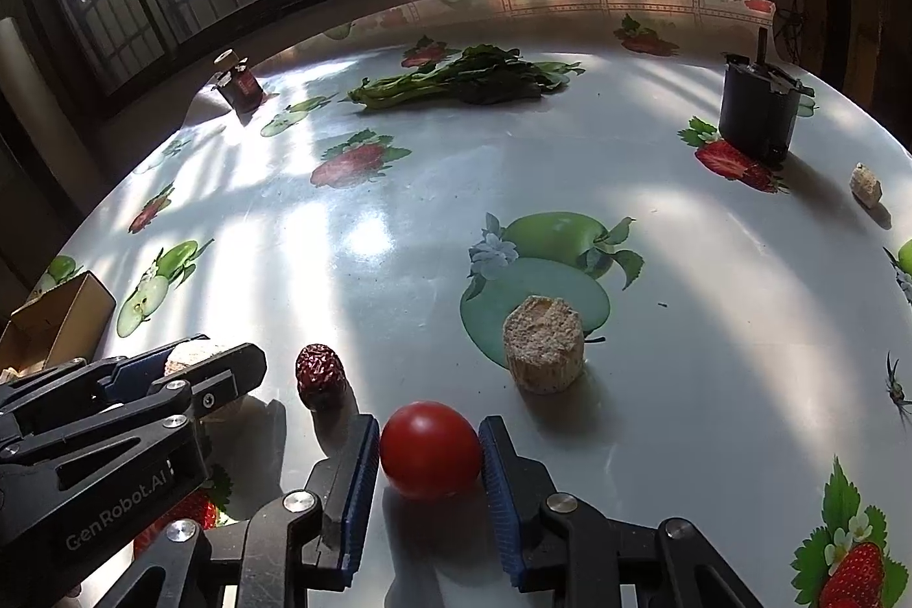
Tell me if the red date would slide into a 3.5 centimetres opening without touching the sides.
Yep.

Please work out how wide the cherry tomato at [429, 447] is. Reply in plain English.
In reality, the cherry tomato at [429, 447] is 2.8 centimetres wide.

What does the red date measure lengthwise? Reply in plain English.
The longest measurement of the red date is around 2.6 centimetres.

which is deeper the cherry tomato at [429, 447] or the small bottle at [234, 81]
Reply in plain English.
Of the cherry tomato at [429, 447] and the small bottle at [234, 81], the camera is farther from the small bottle.

Quick one: depth of the red date? Reply in plain English.
Measured from the camera, the red date is 14.1 centimetres away.

